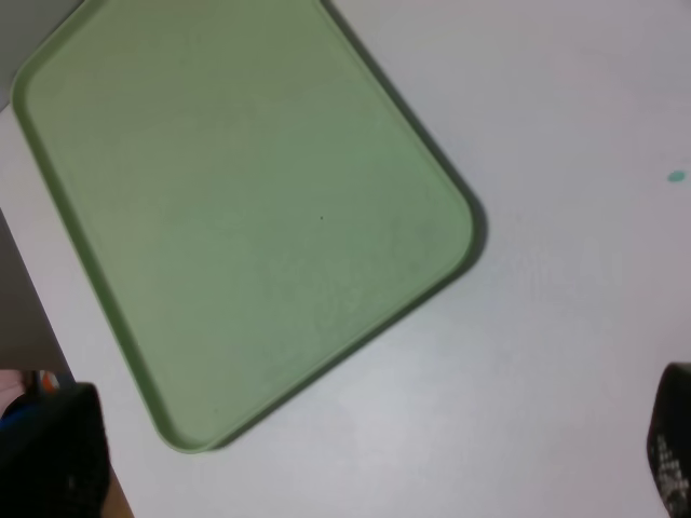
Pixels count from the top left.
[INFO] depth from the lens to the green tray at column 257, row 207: 47cm
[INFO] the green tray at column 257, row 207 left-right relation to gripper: left
